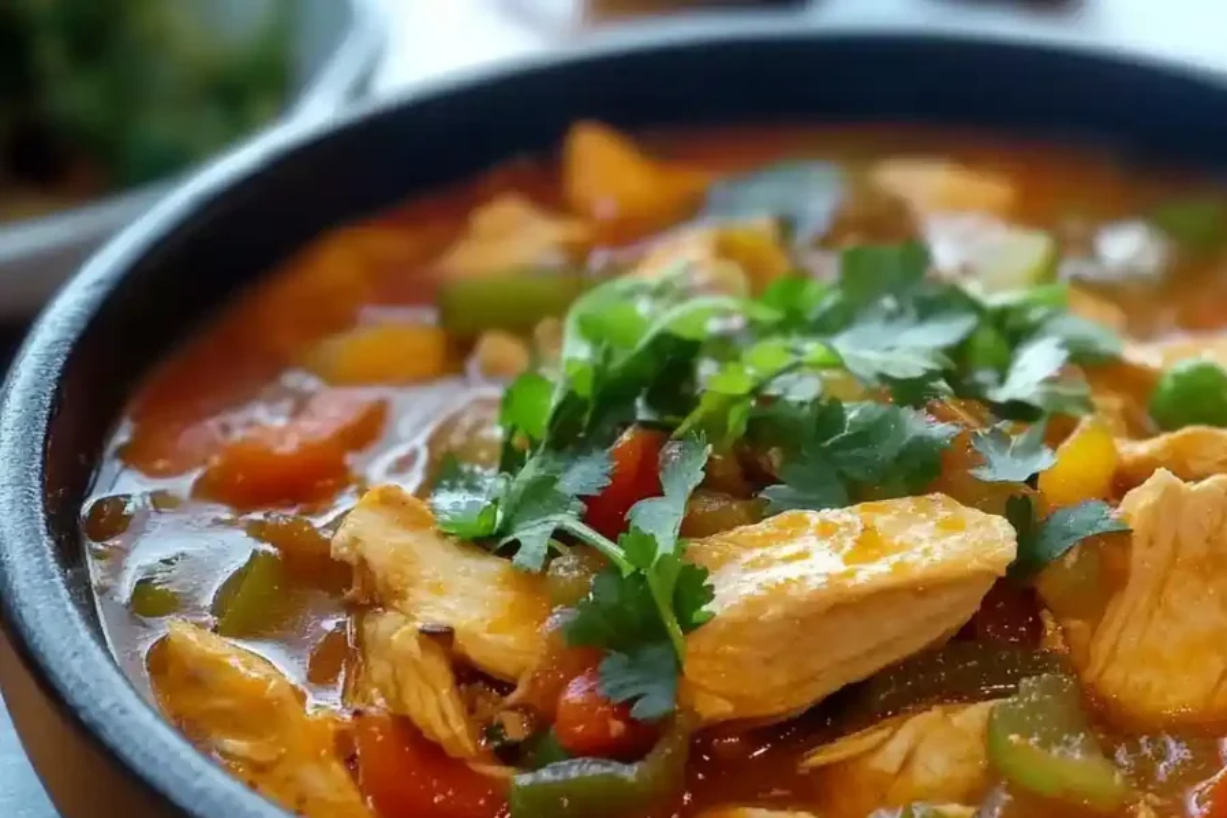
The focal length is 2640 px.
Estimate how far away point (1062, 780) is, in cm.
27.6
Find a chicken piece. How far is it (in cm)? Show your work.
Pixel: (833, 598)
Edge pixels: (685, 667), (1006, 523)
Apparent span = sqrt((1006 - 685)**2 + (667 - 523)**2) = 352 px
Actual span ~ 3.8 cm
Depth = focal length * actual span / apparent span = 2640 * 3.8 / 352 = 28.5 cm
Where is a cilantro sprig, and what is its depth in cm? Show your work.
Pixel: (775, 410)
Edge pixels: (441, 523), (1099, 327)
Apparent span = sqrt((1099 - 441)**2 + (523 - 327)**2) = 687 px
Actual span ~ 8.1 cm
Depth = focal length * actual span / apparent span = 2640 * 8.1 / 687 = 31.1 cm
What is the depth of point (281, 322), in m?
0.362
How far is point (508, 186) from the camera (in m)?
0.403
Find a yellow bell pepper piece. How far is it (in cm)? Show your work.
Pixel: (384, 355)
Edge pixels: (309, 361), (449, 351)
Apparent span = sqrt((449 - 309)**2 + (361 - 351)**2) = 140 px
Actual span ~ 1.9 cm
Depth = focal length * actual span / apparent span = 2640 * 1.9 / 140 = 35.8 cm
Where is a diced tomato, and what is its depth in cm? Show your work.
Pixel: (294, 452)
Edge pixels: (202, 495), (385, 409)
Apparent span = sqrt((385 - 202)**2 + (495 - 409)**2) = 202 px
Actual span ~ 2.5 cm
Depth = focal length * actual span / apparent span = 2640 * 2.5 / 202 = 32.7 cm
